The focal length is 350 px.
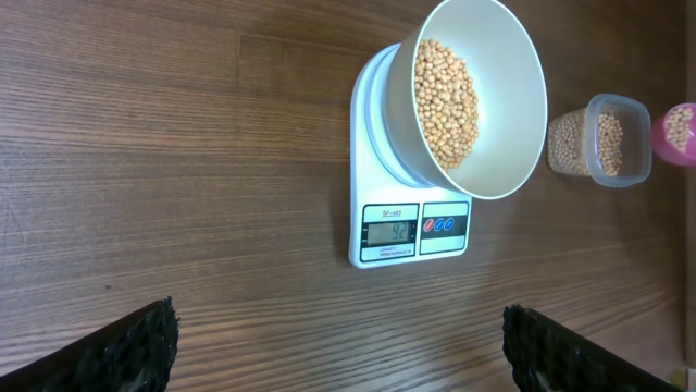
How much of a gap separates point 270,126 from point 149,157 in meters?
0.095

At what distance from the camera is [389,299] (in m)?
0.365

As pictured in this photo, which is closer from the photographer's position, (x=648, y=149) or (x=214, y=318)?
(x=214, y=318)

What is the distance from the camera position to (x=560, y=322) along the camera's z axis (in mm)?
521

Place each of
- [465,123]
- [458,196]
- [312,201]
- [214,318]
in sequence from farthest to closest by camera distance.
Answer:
1. [458,196]
2. [465,123]
3. [312,201]
4. [214,318]

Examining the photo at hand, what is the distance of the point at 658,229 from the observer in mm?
686

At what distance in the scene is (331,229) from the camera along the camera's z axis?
0.330 m

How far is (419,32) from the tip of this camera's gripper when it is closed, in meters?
0.217

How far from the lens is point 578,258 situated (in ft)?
1.783

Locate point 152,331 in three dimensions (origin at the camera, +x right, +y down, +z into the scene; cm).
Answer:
(-4.7, 3.2, 8.4)

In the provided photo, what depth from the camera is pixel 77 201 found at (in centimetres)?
23.6

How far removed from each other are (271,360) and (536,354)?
266mm

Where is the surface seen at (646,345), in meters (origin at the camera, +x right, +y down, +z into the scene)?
(0.565, 0.282, 0.663)

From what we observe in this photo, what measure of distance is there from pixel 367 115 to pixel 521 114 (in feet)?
0.507

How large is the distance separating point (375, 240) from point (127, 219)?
20.3 centimetres

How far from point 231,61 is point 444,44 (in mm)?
199

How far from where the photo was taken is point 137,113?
0.252m

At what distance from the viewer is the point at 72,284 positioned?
0.770 ft

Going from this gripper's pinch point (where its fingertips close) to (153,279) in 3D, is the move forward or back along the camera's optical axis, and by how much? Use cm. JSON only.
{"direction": "forward", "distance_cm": 16.4}

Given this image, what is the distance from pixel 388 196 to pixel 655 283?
678mm

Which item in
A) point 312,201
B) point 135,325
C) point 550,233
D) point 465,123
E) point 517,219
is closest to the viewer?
point 135,325

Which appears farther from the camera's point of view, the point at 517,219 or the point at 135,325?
the point at 517,219

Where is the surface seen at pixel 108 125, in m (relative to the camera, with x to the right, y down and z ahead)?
(-0.168, -0.050, 0.244)

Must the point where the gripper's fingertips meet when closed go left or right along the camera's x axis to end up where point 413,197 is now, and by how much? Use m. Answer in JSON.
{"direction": "right", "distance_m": 0.065}

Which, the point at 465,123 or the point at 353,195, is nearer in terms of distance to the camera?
the point at 353,195

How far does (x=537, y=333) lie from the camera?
0.085 m

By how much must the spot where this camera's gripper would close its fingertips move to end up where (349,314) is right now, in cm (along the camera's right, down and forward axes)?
(0.2, 7.9, 24.6)
